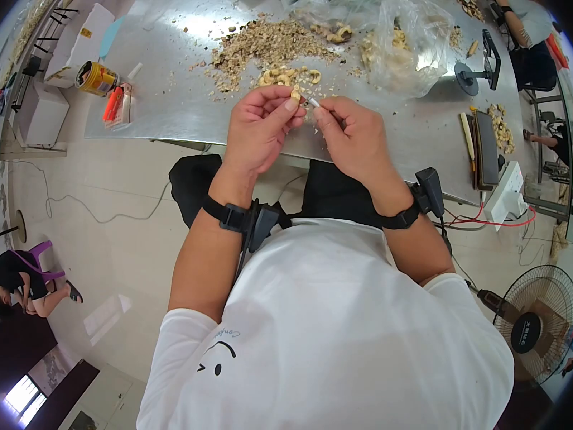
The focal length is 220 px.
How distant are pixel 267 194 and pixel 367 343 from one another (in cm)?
93.8

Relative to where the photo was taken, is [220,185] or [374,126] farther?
[220,185]

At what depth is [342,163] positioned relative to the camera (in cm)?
26.1

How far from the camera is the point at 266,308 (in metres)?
0.244

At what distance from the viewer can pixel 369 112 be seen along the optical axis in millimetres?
231

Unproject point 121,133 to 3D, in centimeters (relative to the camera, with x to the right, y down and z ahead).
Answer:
(-33.6, -16.5, 33.1)

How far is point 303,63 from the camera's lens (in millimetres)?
318

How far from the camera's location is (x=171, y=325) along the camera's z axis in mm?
242

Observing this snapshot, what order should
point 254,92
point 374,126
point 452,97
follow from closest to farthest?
point 374,126
point 254,92
point 452,97

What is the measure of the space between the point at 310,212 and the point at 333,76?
0.277 m

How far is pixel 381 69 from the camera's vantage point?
0.245 meters

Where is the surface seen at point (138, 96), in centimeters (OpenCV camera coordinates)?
(-29.1, -23.5, 31.4)

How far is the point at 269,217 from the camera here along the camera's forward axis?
1.087 ft

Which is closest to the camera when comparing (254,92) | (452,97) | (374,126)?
(374,126)

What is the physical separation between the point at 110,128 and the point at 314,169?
0.467 metres

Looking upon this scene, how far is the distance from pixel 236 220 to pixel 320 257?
12.7 cm

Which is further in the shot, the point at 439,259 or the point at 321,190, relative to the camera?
the point at 321,190

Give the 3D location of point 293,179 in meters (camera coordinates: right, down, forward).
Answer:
(0.036, -0.173, 1.059)

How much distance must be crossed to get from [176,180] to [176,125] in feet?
0.728

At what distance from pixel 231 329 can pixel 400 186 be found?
0.898 ft

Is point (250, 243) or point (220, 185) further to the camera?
point (250, 243)

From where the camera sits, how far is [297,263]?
11.11 inches

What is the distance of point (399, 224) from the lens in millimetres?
286
